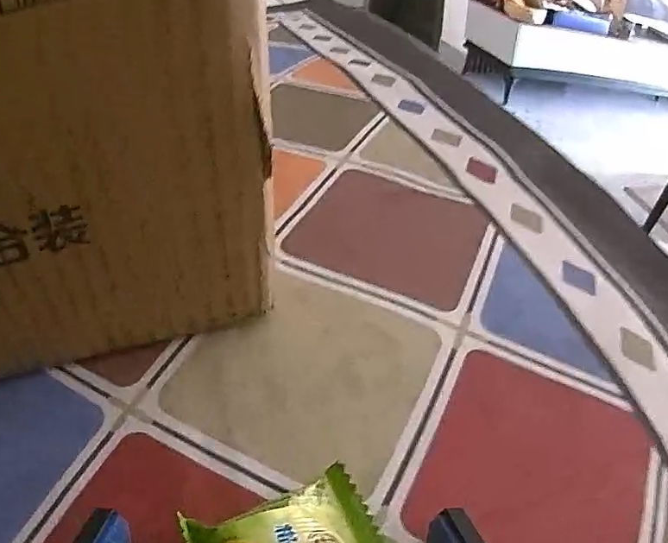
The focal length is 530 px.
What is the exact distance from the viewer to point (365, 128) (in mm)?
273

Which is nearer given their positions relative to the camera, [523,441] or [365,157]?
[523,441]

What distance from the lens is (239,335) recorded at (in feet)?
0.537

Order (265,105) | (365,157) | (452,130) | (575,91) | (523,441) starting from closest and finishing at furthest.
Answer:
(265,105) → (523,441) → (365,157) → (452,130) → (575,91)

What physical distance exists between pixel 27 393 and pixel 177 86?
0.345 feet

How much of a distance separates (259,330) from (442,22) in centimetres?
282.4

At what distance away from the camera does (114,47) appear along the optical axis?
9.4 centimetres

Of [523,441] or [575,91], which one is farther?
[575,91]

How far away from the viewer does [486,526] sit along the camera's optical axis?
120 millimetres

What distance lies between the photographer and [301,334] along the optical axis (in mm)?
165

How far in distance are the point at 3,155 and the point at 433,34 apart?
3002mm

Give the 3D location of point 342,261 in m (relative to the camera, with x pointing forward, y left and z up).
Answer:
(0.192, -0.003, 0.004)

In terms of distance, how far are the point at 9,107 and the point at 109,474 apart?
9.6cm

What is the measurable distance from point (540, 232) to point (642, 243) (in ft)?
0.173

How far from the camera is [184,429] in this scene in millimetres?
137

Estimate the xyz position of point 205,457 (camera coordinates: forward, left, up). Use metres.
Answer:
(0.131, 0.034, -0.048)

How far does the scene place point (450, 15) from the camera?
242.7 centimetres

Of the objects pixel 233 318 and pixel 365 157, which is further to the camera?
pixel 365 157

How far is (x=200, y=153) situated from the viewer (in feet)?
0.386

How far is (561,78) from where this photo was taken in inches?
84.02

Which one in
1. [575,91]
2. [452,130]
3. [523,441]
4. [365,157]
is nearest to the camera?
[523,441]

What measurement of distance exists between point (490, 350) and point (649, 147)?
2.435 metres

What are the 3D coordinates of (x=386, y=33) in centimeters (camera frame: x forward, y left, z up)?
(40.3, -4.5, 19.5)
